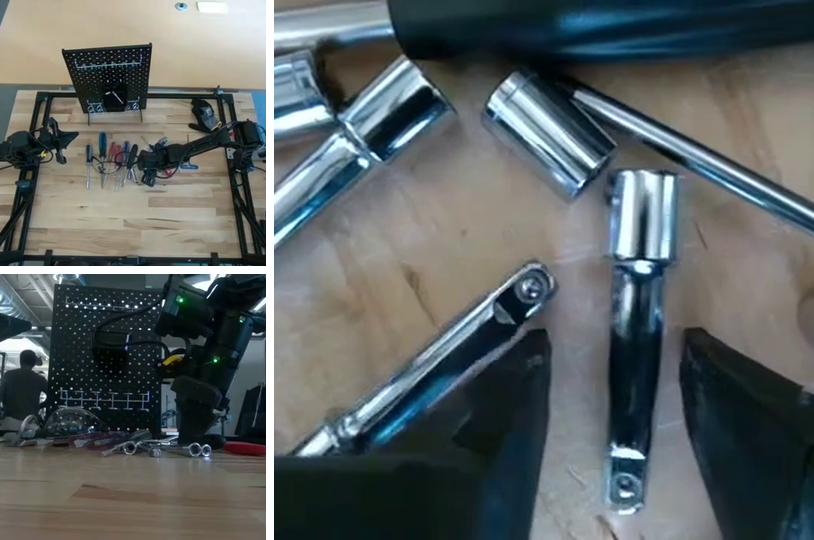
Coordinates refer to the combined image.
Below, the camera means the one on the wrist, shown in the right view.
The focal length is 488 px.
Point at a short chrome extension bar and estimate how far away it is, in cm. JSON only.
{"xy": [634, 324], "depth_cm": 10.2}
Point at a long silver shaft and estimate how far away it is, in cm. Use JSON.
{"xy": [768, 191], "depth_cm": 10.3}
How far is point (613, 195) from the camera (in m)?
0.104
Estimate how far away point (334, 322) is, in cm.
10.8
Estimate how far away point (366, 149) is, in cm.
9.8
